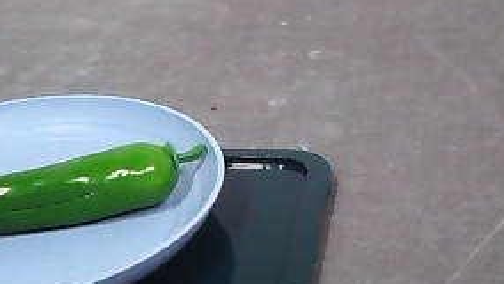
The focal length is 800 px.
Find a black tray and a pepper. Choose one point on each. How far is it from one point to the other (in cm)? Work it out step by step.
Black tray: pixel (244, 272), depth ≈ 35.4 cm
Pepper: pixel (130, 178), depth ≈ 37.9 cm
Gap in the image plane ≈ 6.8 cm
Depth gap = 37.9 − 35.4 = 2.5 cm
Distance = √(gap in the image plane² + depth gap²) = √(6.8² + 2.5²) = 7.2 cm
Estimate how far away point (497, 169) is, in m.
0.415
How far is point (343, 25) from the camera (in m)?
0.608
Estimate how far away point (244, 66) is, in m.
0.560
